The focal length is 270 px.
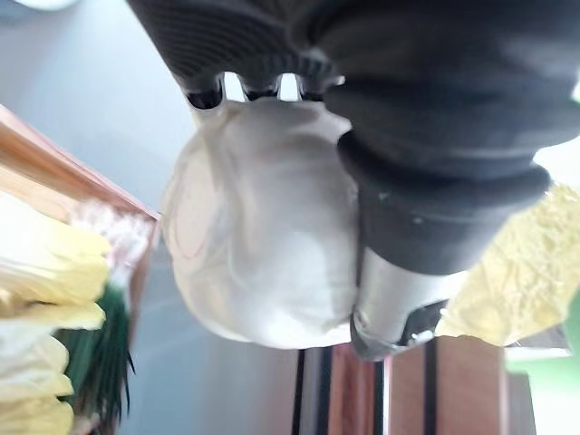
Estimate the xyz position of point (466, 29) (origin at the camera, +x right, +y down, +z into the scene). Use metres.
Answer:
(0.025, -0.029, 0.040)

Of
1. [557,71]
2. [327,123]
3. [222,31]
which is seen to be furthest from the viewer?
[327,123]

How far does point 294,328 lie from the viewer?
0.092 metres

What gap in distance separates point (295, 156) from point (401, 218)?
0.129 feet

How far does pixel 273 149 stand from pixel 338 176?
23 mm

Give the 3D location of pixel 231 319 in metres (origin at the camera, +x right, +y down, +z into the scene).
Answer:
(-0.023, 0.032, 0.095)

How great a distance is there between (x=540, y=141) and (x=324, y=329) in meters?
0.076

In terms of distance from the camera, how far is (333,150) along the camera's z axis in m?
0.086

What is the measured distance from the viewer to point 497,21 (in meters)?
0.038

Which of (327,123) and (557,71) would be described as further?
(327,123)

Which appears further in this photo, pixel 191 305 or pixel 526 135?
pixel 191 305

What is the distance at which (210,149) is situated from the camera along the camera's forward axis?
0.097m

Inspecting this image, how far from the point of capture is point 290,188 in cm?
8.3

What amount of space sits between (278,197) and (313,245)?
18 mm

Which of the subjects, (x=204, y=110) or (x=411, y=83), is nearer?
(x=411, y=83)

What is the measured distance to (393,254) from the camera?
0.228 feet

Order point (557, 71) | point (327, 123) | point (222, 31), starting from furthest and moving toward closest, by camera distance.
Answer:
point (327, 123) > point (222, 31) > point (557, 71)

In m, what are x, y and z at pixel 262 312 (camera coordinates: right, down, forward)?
(-0.012, 0.028, 0.090)

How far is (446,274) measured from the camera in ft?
0.230

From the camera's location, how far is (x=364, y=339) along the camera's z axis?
9.3cm

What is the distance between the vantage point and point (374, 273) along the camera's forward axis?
7.8 cm

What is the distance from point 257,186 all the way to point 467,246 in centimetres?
5.9
